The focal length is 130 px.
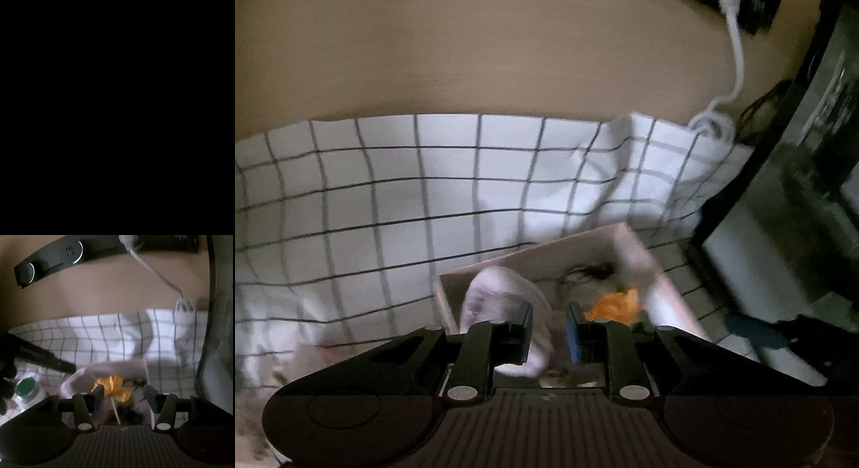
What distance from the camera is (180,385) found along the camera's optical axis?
0.296m

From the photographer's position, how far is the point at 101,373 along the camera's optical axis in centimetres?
32.7

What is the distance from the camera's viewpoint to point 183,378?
310mm

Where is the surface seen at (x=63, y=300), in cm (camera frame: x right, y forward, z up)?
(-14.4, 32.3, 13.9)

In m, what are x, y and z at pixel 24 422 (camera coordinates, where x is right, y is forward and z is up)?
(-0.049, 0.050, -0.037)

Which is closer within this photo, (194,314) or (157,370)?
(194,314)

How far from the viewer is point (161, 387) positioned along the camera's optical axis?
30.7 centimetres

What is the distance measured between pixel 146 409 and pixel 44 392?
10.04 inches

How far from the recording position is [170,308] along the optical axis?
27.5 centimetres

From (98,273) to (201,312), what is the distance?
238 mm

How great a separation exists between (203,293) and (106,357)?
301 mm

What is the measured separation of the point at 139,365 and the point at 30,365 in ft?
1.242

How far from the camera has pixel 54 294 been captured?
31.8 centimetres

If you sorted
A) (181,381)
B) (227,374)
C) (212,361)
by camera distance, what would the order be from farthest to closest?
(181,381), (212,361), (227,374)

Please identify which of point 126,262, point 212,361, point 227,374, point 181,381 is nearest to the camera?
point 227,374

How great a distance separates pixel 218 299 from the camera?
159 mm

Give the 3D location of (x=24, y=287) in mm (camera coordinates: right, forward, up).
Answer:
(-301, 317, 207)

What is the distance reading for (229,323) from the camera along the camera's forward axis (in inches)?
6.01

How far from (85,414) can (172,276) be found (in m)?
0.294

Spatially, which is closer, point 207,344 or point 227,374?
point 227,374

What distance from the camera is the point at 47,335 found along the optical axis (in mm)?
402

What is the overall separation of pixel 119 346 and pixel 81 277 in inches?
7.84
